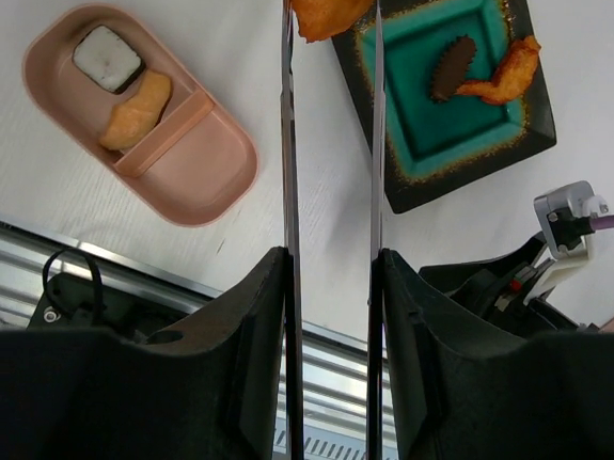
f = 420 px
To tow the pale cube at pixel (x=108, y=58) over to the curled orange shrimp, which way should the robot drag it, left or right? Right.
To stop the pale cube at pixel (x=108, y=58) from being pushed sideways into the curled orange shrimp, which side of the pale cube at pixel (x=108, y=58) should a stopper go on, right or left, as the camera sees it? Right.
